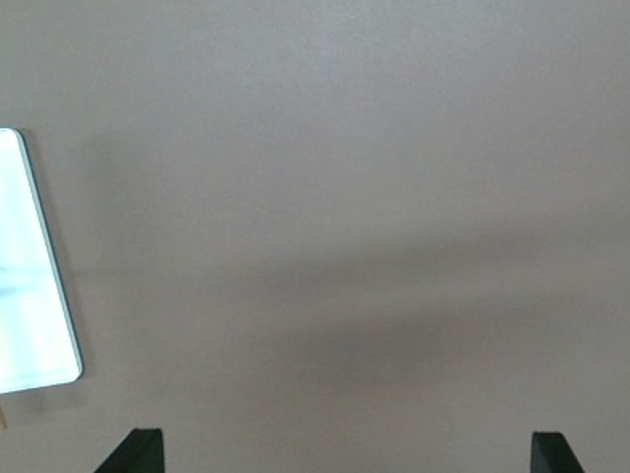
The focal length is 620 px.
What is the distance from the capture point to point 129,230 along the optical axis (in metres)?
0.59

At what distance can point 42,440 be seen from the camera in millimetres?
646

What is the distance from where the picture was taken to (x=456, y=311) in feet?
1.86

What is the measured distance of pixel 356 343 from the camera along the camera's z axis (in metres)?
0.59

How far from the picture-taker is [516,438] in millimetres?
586

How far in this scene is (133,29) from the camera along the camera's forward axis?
55.2cm

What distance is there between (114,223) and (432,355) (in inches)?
12.44

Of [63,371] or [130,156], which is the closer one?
[130,156]

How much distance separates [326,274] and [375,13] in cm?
23.6

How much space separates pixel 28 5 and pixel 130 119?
0.422 ft

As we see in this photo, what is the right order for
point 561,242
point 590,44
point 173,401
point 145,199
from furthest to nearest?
point 173,401 → point 145,199 → point 561,242 → point 590,44

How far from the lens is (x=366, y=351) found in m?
0.59

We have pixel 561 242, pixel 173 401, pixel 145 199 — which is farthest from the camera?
pixel 173 401

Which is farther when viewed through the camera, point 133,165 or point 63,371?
point 63,371

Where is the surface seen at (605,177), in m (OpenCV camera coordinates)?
(0.258, -0.053, 0.526)

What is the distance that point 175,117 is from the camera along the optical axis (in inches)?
22.16

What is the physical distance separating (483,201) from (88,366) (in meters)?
0.40

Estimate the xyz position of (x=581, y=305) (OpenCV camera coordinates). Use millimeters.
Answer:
(246, 64, 552)

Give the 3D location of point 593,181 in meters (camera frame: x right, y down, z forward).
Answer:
(0.249, -0.048, 0.528)

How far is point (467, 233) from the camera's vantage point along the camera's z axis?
1.809ft

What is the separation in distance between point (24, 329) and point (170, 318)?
0.14 metres

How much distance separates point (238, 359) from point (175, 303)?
0.257ft

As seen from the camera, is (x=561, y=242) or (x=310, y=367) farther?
(x=310, y=367)
